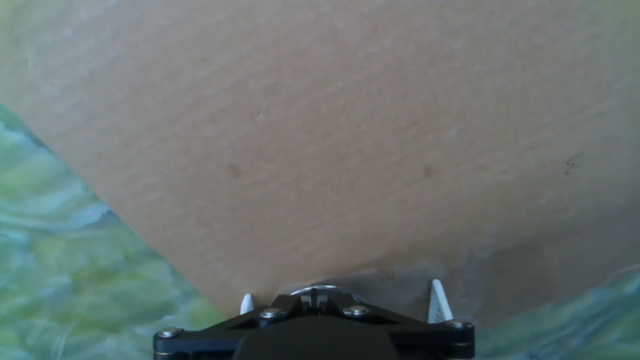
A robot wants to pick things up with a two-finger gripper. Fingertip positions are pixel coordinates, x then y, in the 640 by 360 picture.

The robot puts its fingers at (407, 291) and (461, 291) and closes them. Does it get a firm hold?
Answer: Yes

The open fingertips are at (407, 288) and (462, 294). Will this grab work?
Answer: Yes

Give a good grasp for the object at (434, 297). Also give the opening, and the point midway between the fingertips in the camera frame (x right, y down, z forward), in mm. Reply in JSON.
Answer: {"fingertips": [[410, 295], [454, 296]], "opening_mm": 26, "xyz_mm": [64, 70, 264]}

